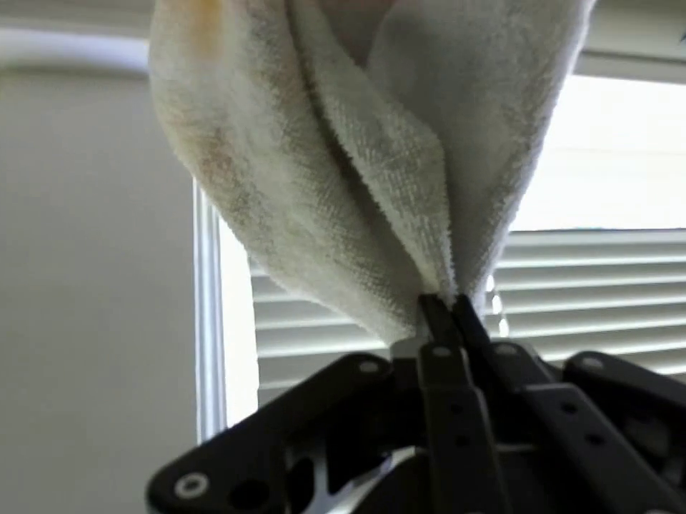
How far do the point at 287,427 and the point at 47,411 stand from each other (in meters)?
0.249

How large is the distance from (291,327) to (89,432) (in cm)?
14.0

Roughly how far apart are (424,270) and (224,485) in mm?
87

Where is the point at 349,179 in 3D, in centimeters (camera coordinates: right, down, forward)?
(0.2, -2.3, 15.7)

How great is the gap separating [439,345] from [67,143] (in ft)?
1.081

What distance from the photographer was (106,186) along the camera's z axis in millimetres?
354

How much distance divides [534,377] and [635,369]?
0.079 ft

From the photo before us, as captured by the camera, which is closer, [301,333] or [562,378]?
[562,378]

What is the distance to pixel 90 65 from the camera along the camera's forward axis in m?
0.381

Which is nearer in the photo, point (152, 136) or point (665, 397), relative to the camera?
point (665, 397)

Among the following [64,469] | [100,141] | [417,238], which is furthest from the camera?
[100,141]

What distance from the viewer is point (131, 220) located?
0.348 meters

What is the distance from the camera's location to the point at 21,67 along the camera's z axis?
1.226 feet

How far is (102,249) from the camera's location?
335 millimetres

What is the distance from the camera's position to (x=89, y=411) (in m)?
0.295

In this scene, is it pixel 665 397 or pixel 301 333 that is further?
pixel 301 333

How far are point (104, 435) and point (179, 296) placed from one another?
0.294ft

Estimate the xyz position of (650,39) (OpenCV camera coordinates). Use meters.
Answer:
(0.465, -0.329, 0.787)

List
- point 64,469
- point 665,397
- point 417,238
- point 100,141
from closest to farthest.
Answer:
point 665,397 < point 417,238 < point 64,469 < point 100,141

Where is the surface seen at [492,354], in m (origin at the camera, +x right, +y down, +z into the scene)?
(0.036, 0.024, 0.127)

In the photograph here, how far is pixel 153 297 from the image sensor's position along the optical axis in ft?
1.085

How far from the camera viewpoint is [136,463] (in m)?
0.291

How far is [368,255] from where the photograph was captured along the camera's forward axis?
157mm
